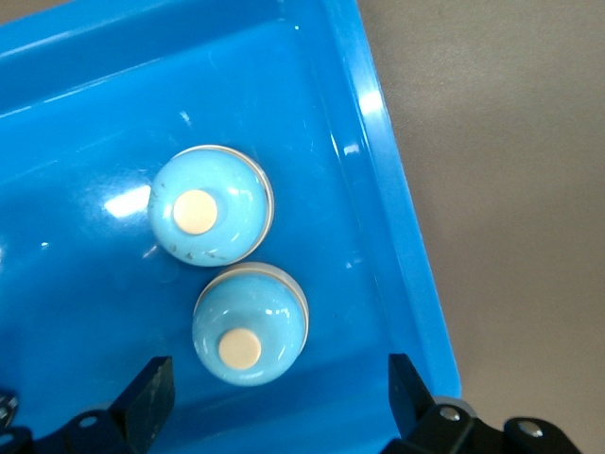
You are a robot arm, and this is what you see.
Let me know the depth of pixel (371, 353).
21.5 centimetres
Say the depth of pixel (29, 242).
20.8 centimetres
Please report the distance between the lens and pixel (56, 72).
18.1 centimetres
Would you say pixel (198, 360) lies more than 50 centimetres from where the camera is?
no
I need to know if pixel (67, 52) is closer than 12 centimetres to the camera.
no
